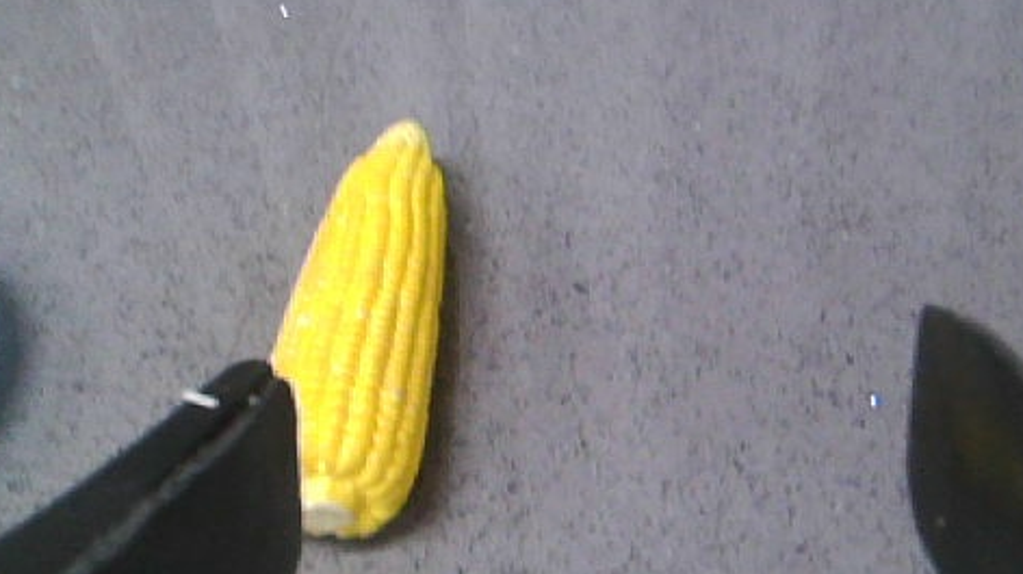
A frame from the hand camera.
Q1. Which edge of the photo, right or left, is the glossy corn nearer to?
A1. left

Q2. Moving sideways at a steady speed, the glossy corn would exit the picture quickest by heading which way, left or right?
A2. left

